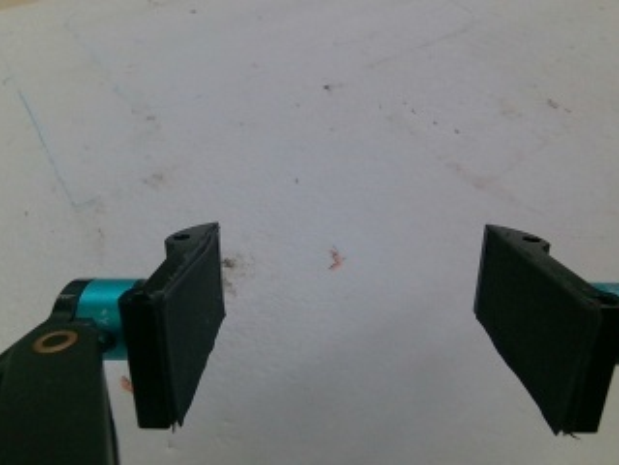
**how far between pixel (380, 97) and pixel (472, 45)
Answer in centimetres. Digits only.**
12.0

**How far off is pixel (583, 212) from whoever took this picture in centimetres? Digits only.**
22.2

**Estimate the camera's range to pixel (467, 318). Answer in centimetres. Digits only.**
18.0

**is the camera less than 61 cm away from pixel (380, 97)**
yes

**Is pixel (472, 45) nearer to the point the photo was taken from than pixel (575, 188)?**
no

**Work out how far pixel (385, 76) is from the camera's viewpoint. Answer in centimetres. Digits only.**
31.6

